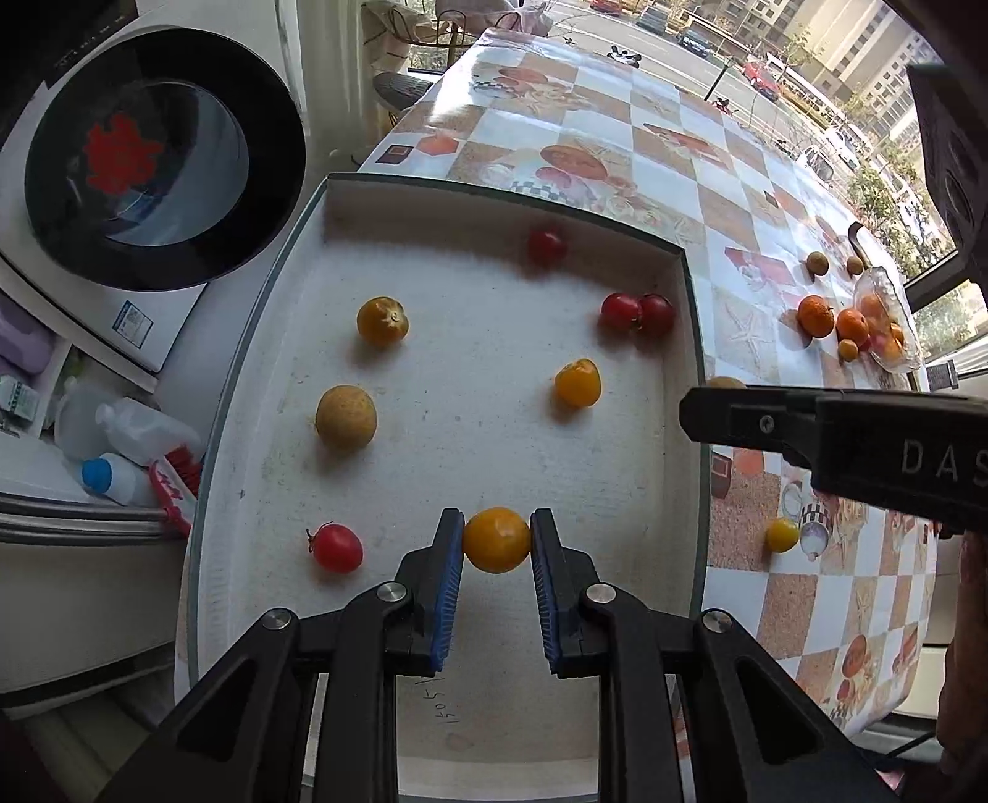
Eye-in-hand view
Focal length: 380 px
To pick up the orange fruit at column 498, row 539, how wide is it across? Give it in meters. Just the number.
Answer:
0.02
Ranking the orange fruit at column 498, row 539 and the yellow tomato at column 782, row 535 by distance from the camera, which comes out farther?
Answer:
yellow tomato
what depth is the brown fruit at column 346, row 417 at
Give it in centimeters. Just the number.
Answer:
14
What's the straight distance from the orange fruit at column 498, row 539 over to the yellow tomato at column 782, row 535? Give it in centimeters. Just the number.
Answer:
19
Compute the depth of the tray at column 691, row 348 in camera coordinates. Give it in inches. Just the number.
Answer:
7
